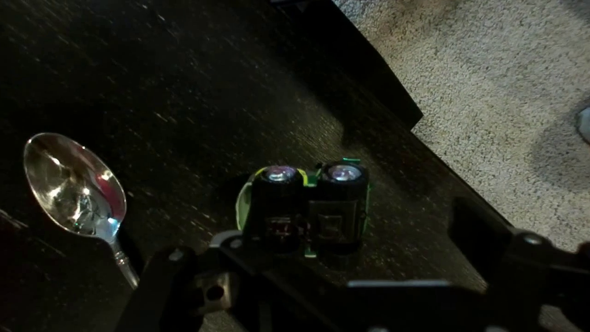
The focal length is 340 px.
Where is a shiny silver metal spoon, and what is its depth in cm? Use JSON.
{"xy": [74, 185], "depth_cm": 19.7}
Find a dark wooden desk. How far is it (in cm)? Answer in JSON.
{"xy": [162, 92], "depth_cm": 22.4}
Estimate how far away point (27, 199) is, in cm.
20.7
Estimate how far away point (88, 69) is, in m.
0.214
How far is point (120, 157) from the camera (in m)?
0.219
